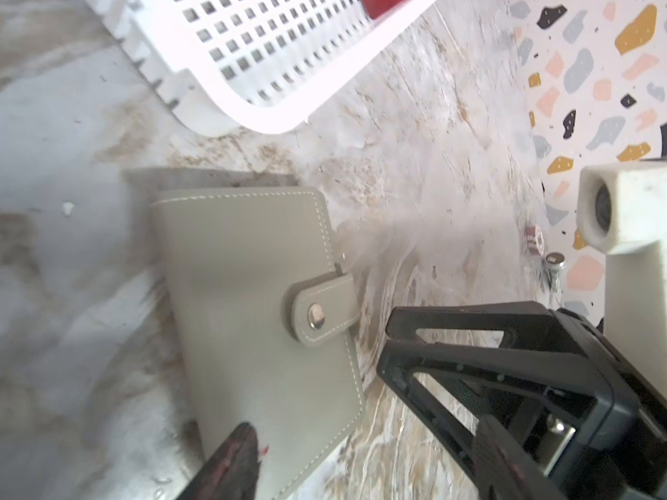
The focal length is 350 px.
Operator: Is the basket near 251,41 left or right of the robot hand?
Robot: Left.
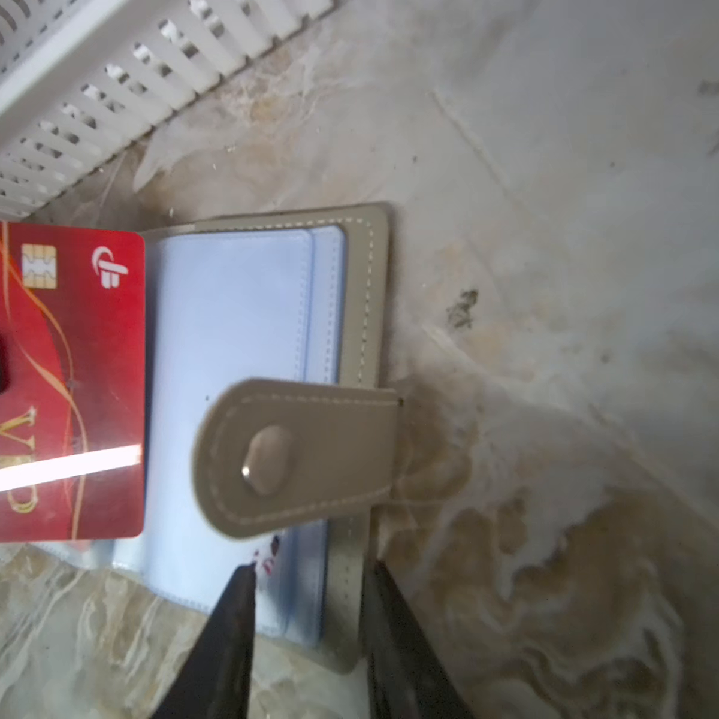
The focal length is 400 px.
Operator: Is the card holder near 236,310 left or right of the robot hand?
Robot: Left.
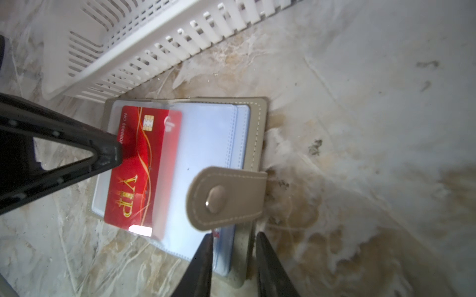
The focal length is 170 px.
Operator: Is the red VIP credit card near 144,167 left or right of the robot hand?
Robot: Left.
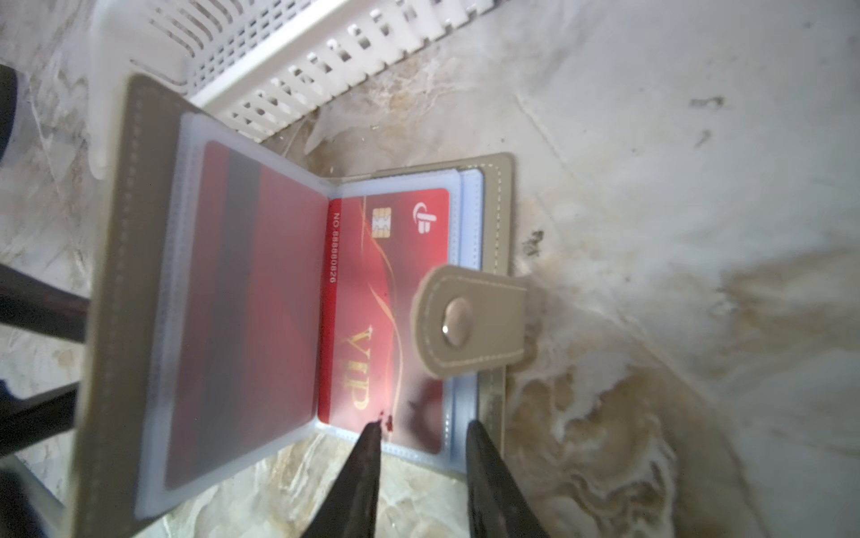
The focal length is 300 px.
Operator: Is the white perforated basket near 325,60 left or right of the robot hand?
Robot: Left.
